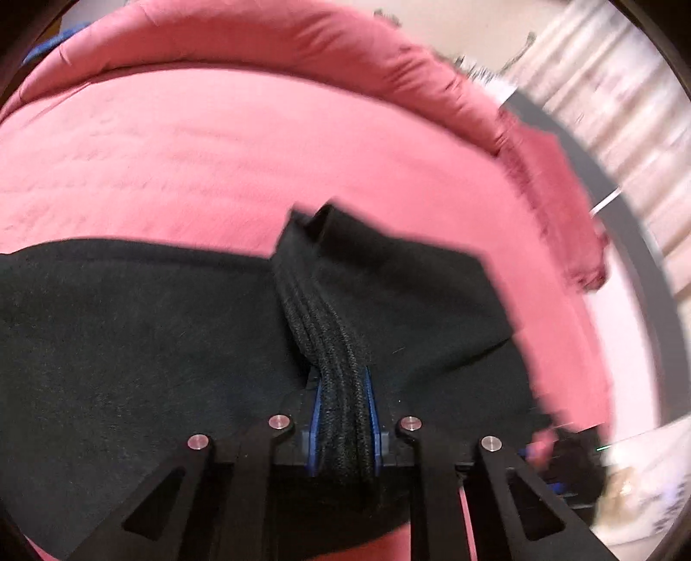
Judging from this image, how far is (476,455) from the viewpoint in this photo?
0.063 m

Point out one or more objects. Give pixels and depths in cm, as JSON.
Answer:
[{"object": "pink bed cover", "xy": [216, 164], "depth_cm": 22.4}, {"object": "black garment", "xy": [151, 328], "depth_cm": 11.6}]

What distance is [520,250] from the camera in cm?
54.6

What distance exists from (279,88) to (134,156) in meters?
0.310

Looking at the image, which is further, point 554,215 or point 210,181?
point 554,215

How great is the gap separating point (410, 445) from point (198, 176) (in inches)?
10.54

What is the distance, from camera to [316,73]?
0.458m

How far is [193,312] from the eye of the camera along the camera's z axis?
0.429ft

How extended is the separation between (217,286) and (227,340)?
0.111 ft

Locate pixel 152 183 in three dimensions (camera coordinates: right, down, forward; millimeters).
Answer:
(-176, -108, 182)

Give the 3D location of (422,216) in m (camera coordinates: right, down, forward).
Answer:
(0.115, -0.122, 0.362)

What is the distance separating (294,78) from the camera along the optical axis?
406 mm

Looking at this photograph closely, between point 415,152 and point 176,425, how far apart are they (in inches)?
21.97

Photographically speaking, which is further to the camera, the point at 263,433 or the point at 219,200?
the point at 219,200

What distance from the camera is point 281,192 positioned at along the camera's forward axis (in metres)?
0.251

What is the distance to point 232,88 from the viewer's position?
1.005ft

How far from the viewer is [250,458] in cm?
5.9

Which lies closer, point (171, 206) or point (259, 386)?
point (259, 386)
